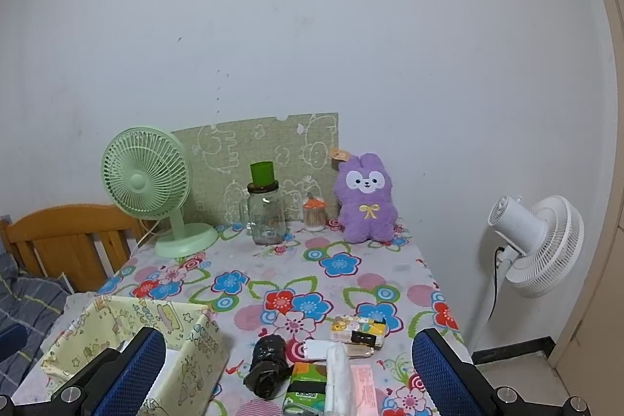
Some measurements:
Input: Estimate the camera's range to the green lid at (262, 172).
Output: Approx. 0.641 m
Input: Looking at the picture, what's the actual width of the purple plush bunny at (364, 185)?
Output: Approx. 0.121 m
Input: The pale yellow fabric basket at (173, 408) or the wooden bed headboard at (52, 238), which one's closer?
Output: The pale yellow fabric basket
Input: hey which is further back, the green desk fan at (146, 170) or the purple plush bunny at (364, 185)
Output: The purple plush bunny
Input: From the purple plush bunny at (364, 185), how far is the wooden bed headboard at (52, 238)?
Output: Approx. 1.138 m
